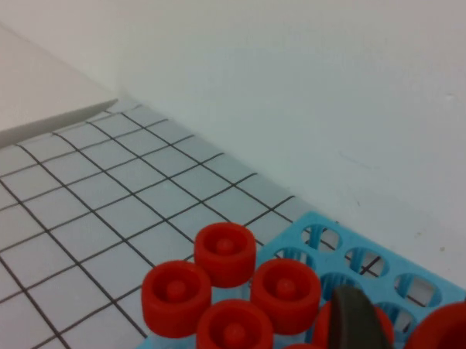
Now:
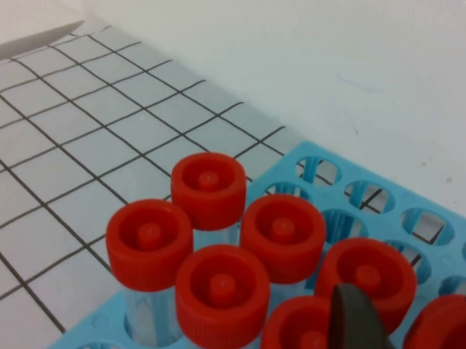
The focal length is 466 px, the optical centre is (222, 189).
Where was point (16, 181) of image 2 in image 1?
[54, 242]
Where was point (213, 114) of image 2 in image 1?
[229, 184]
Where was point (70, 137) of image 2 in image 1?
[102, 203]
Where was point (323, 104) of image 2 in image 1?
[328, 177]
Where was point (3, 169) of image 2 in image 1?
[43, 231]
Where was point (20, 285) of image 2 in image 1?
[54, 335]
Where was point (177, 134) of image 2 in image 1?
[197, 201]
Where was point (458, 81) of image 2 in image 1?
[444, 162]
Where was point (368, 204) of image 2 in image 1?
[368, 269]
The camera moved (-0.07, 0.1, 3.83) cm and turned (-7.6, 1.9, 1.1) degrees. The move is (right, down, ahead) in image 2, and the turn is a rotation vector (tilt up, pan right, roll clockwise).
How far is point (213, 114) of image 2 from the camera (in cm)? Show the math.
Same point in image 1: (229, 184)
Lens distortion: small
Without the rotation = (229, 184) rotated by (7.6, -1.9, -1.1) degrees = (213, 122)
Shift in y = 122 - 114 = 8 px, too small to triangulate
Depth ≈ 38.5 cm
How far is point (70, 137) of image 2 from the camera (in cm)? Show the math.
Same point in image 1: (102, 203)
Lens distortion: small
Without the rotation = (102, 203) rotated by (7.6, -1.9, -1.1) degrees = (84, 143)
Shift in x = 84 - 70 = 14 px
Pixels from centre = 84 - 222 = -138 px
Depth = (focal length × move right - pixels from centre × move ahead) / shift = (466 × (-0.07) - (-138) × 3.83) / 14 = (-32.62 - (-528.54)) / 14 = 495.92 / 14 = 35.4 cm
